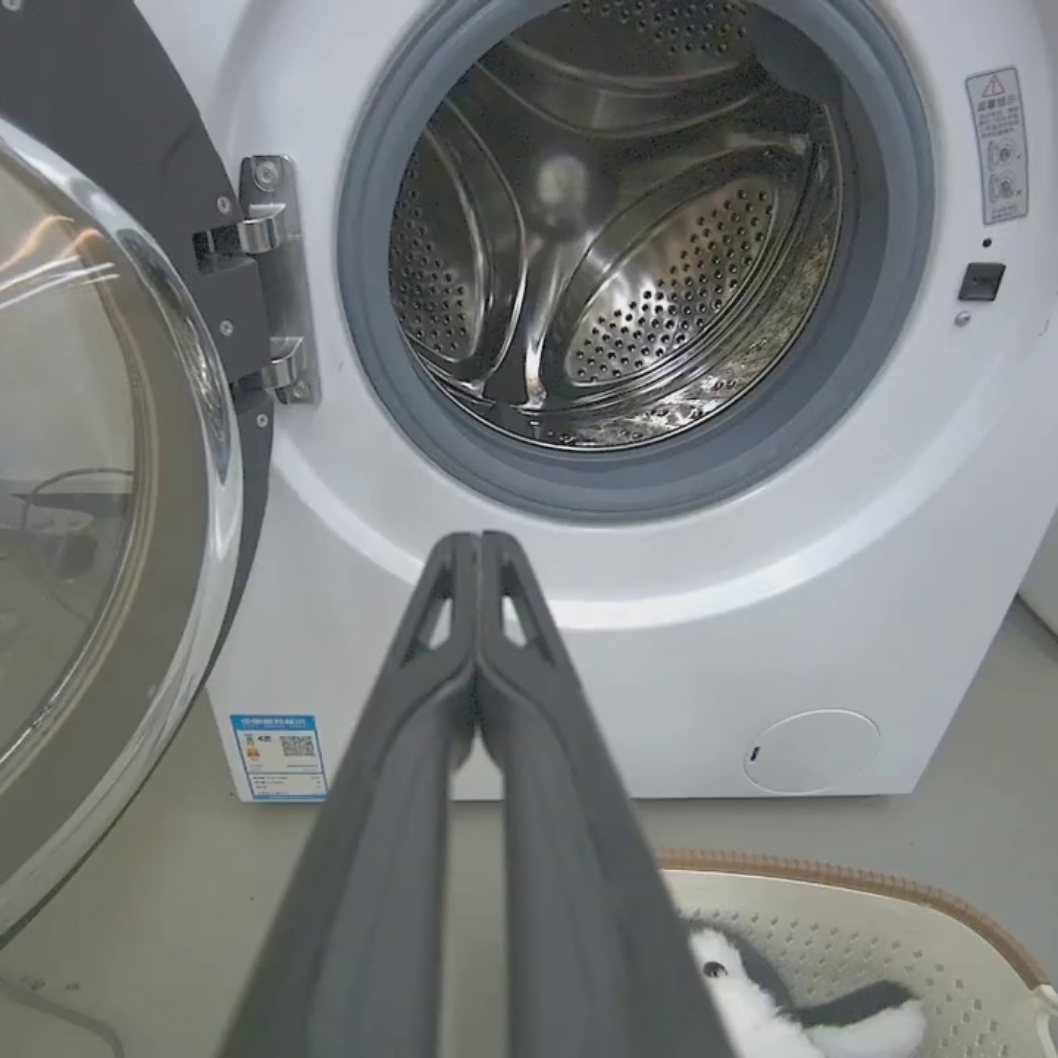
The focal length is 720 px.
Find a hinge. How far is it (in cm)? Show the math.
Location: (268, 232)
Edge pixels: (246, 158), (276, 396)
Span in the image = √((276 − 246)² + (396 − 158)²) = 240 px
True span ≈ 12.6 cm
Distance = focal length × true span ÷ span in the image = 720 × 12.6 ÷ 240 = 37.8 cm
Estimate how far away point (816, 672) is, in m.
0.548
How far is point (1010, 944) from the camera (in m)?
0.396
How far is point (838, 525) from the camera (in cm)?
49.6
